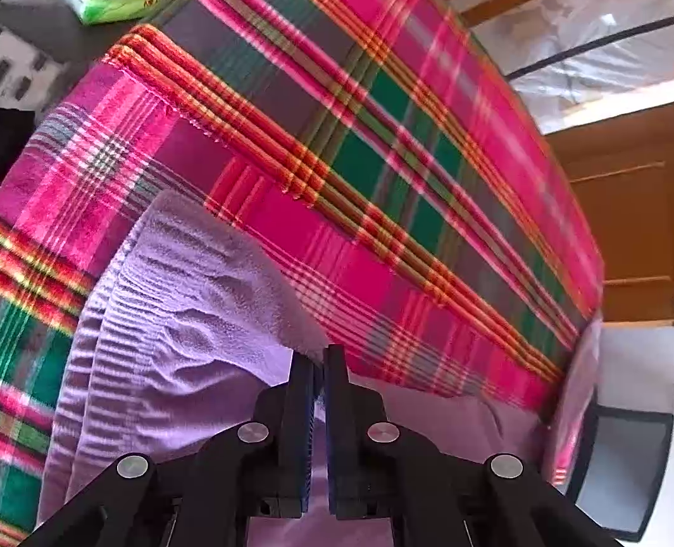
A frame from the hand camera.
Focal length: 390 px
Question: Camera-wise, the spot at pixel (302, 95) or the spot at pixel (412, 91), which is closer?
Answer: the spot at pixel (302, 95)

Question: Camera-wise, the spot at pixel (621, 155) or the spot at pixel (546, 305), which is closer?
Answer: the spot at pixel (546, 305)

Question: Camera-wise, the spot at pixel (284, 105) or the spot at pixel (71, 402), which is closer?
Answer: the spot at pixel (71, 402)

Question: the camera and the spot at pixel (246, 410) less than 40 cm apart? Write 1 for yes and 0 for no.
Answer: 1

